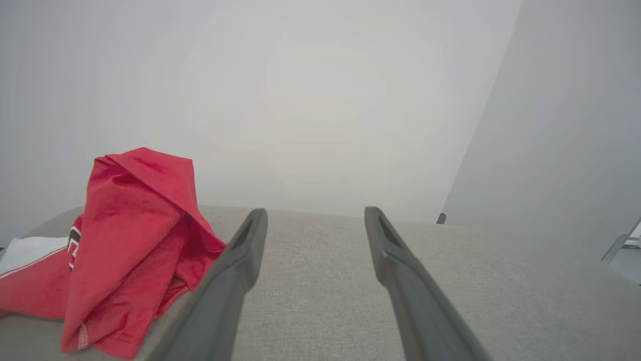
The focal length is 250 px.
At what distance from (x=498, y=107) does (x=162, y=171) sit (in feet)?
2.77

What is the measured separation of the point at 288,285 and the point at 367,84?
0.47m

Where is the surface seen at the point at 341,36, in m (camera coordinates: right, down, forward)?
(0.049, -0.293, 0.524)

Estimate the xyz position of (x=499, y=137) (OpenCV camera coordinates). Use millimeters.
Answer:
(565, -110, 751)

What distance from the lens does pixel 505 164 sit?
80.1 centimetres

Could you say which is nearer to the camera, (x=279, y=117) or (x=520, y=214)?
(x=279, y=117)

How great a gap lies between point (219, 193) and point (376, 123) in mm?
443

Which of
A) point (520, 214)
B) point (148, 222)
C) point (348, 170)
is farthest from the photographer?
point (520, 214)

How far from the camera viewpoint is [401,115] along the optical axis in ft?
2.04

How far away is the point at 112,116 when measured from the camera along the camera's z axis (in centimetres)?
52.2

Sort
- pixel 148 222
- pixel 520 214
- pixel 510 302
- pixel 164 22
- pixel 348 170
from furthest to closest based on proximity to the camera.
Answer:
1. pixel 520 214
2. pixel 348 170
3. pixel 164 22
4. pixel 510 302
5. pixel 148 222

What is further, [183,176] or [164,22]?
[164,22]

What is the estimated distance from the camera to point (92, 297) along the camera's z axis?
0.18m

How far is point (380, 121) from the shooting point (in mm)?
620

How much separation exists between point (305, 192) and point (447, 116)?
1.409 feet

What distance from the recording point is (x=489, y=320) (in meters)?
0.25

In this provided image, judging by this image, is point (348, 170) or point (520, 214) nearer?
point (348, 170)

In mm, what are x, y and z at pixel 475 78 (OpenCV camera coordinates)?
(394, -236, 604)

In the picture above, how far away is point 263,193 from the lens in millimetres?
656

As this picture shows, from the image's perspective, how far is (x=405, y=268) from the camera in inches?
2.74

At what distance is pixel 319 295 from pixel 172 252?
15.8cm

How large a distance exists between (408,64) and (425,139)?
0.20 m

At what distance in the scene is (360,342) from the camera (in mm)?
226
